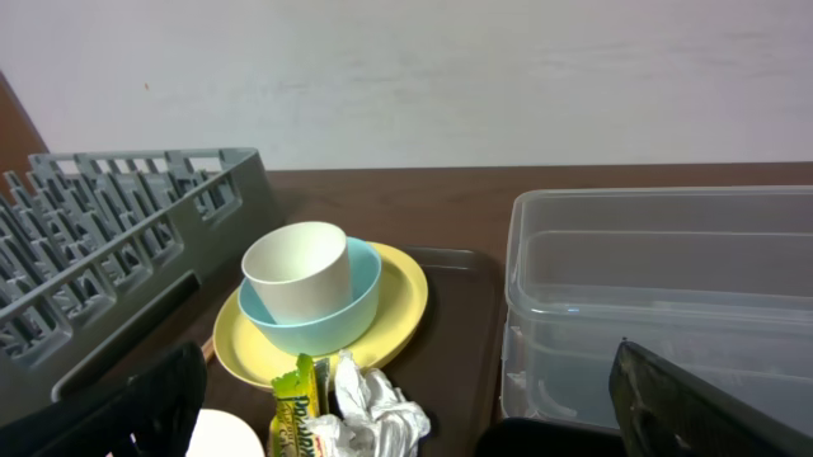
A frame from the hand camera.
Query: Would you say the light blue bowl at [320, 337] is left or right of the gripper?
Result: Left, no doubt.
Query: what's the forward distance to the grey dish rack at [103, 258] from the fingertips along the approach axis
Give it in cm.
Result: Around 21.5 cm to go.
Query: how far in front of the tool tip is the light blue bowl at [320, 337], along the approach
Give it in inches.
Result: 6.7 in from the fingertips.
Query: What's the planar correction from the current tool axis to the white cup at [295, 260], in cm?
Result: In the gripper's frame, pointing the fingers straight at the white cup at [295, 260] calls for a shift of 8.5 cm to the left and 8.6 cm down.
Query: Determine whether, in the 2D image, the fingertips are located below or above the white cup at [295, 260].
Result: The fingertips appear below the white cup at [295, 260] in the 2D image.
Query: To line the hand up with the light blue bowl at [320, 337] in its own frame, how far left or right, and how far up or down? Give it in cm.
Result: To center the light blue bowl at [320, 337] on the tool axis, the gripper moves 6.2 cm to the left and 12.9 cm down.
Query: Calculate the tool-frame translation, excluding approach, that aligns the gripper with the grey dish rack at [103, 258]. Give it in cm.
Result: To line the gripper up with the grey dish rack at [103, 258] in its own frame, it should move 24.2 cm to the left and 8.8 cm down.
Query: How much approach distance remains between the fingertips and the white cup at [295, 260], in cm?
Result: About 20.9 cm along the axis.
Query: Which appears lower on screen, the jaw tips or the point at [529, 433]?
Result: In the photo, the point at [529, 433] appears lower than the jaw tips.
